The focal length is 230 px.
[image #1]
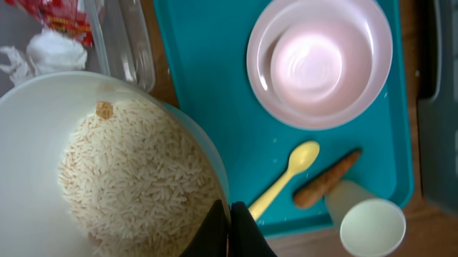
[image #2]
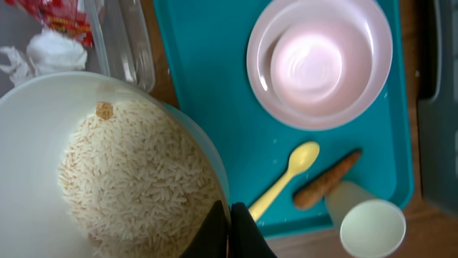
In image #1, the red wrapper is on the left.
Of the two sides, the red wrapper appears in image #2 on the left.
